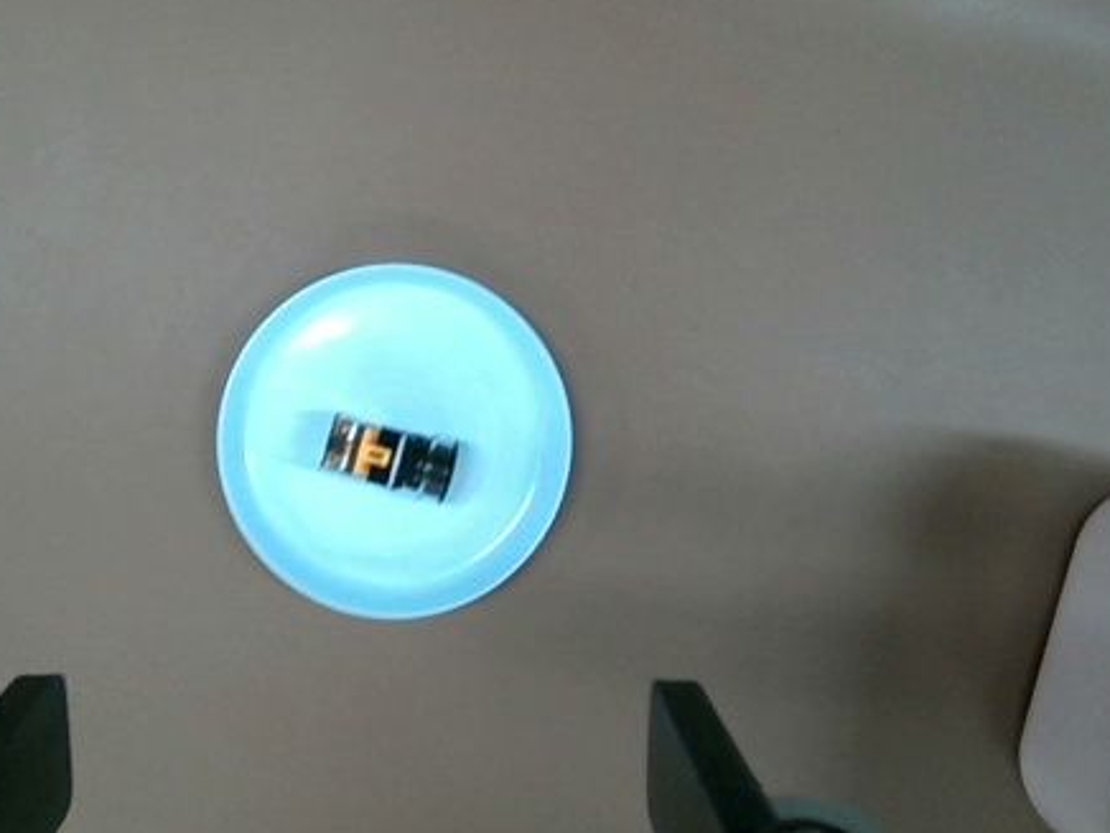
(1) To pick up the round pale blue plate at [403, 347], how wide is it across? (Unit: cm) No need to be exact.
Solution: I'd put it at 19 cm.
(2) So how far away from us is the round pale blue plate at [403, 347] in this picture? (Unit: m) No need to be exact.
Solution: Roughly 0.53 m from the viewpoint.
